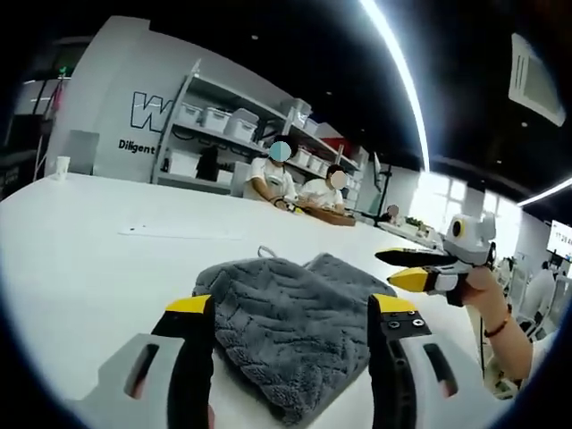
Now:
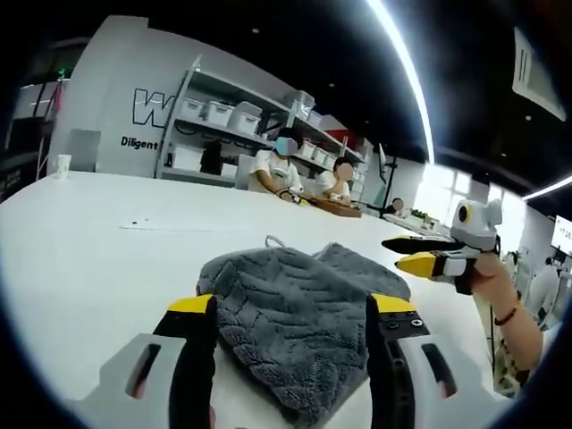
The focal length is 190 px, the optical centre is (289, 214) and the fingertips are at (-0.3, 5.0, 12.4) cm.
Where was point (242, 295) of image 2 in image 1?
[235, 302]
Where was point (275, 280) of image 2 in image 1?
[266, 288]
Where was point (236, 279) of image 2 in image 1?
[229, 287]
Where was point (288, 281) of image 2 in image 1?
[278, 289]
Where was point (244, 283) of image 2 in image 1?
[237, 291]
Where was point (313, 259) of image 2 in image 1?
[303, 269]
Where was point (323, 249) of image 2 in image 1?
[314, 259]
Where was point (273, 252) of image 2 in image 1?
[265, 262]
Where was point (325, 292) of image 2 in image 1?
[313, 301]
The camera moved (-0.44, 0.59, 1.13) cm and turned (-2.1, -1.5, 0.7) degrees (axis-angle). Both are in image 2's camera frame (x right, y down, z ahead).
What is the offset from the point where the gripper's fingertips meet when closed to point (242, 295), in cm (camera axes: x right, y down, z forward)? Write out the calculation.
In image 1: (235, 302)
Lens distortion: too large to triangulate
Estimated depth ≈ 14.1 cm
Right of the camera ≈ -3.8 cm
Down from the camera ≈ 6.6 cm
Offset = (right, down, depth) - fingertips = (-3.8, 6.6, 14.1) - (-0.3, 5.0, 12.4) = (-3.5, 1.6, 1.7) cm
Between the fingers? no
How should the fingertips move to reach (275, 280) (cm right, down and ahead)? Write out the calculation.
In image 1: (266, 288)
Lens distortion: small
Corrected for the turn = (266, 288) rotated by (2.1, 1.5, -0.7) degrees = (272, 280)
Disparity in x = 272 - 275 = -3 px, too small to triangulate
Estimated depth ≈ 16.7 cm
Right of the camera ≈ -1.2 cm
Down from the camera ≈ 6.1 cm
Offset = (right, down, depth) - fingertips = (-1.2, 6.1, 16.7) - (-0.3, 5.0, 12.4) = (-0.9, 1.1, 4.3) cm
Between the fingers? no
